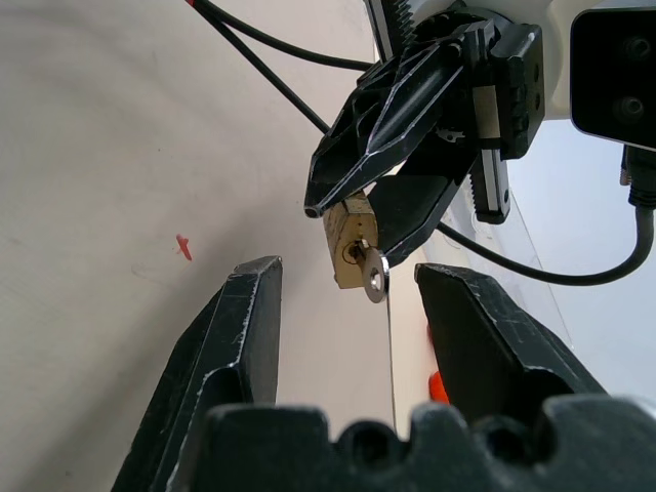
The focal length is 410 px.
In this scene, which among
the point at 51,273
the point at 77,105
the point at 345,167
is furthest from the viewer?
the point at 77,105

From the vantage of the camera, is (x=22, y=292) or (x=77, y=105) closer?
(x=22, y=292)

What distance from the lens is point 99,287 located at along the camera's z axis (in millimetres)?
179

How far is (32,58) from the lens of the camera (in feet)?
0.619

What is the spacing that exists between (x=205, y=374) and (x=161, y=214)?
175mm

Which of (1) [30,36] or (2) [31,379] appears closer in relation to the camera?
(2) [31,379]

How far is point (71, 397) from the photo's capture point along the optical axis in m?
0.156

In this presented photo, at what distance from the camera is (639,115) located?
5.03 inches

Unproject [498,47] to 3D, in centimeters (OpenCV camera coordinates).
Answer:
(5.6, -6.3, 12.8)

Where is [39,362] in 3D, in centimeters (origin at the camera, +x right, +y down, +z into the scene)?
(-10.7, 4.4, 15.1)

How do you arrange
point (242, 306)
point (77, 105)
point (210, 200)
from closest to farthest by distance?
point (242, 306), point (77, 105), point (210, 200)

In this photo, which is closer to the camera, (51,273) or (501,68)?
(501,68)

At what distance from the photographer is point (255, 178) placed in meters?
0.290

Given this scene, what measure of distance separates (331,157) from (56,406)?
140 mm

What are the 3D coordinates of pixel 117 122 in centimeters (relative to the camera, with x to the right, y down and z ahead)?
(-10.9, -6.5, 21.3)

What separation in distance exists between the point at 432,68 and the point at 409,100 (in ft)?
0.064

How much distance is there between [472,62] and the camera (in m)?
0.129

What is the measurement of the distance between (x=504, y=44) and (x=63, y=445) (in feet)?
0.685

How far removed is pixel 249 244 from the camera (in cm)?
26.4

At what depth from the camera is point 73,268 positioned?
172 millimetres

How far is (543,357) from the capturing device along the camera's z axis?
0.206 ft

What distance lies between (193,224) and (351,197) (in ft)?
0.491

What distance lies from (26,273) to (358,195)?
5.39 inches
